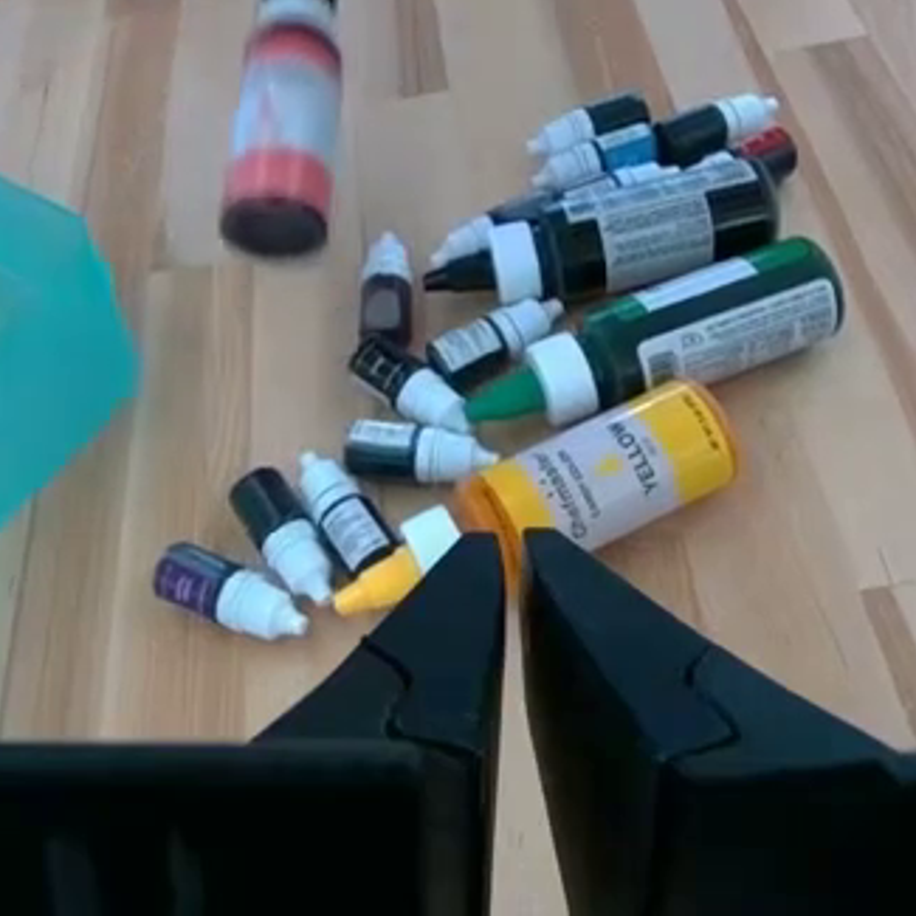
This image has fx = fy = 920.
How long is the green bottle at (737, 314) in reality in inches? 4.7 inches.
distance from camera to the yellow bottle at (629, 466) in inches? 9.9 inches.
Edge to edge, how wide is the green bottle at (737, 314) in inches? 1.1 inches.
